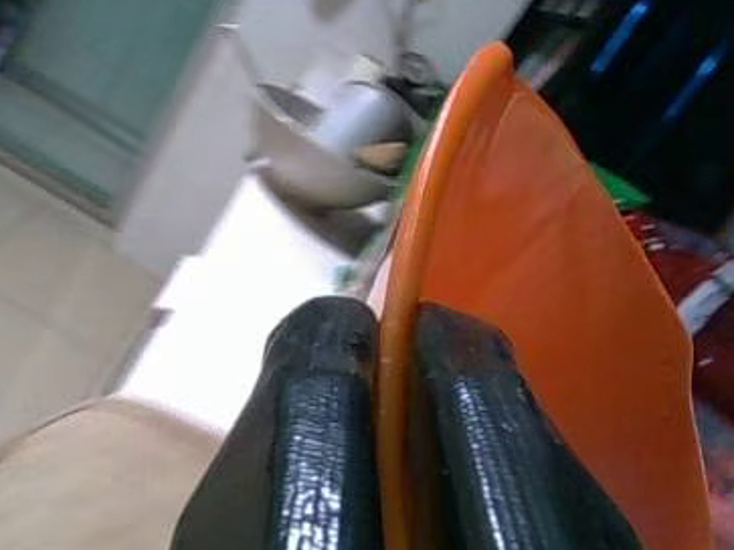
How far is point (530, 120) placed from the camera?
15.1 centimetres

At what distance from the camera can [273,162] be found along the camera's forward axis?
72.5 cm

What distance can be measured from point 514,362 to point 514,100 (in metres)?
0.075

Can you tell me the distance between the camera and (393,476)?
7.8 cm

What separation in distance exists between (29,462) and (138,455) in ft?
0.135

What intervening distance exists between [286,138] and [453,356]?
0.647m

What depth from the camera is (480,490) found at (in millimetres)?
63

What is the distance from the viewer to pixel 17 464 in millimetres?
309

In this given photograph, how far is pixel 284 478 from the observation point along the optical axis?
0.204ft

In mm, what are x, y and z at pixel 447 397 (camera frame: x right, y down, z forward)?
(7, 11, 73)

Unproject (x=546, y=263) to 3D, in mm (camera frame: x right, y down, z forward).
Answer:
(35, -2, 164)

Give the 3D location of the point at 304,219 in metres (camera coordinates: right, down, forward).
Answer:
(-0.056, -0.049, 0.720)

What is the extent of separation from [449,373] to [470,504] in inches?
0.61

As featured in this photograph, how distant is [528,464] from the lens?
0.214ft

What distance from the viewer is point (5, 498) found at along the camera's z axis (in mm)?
285

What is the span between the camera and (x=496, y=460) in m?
0.065
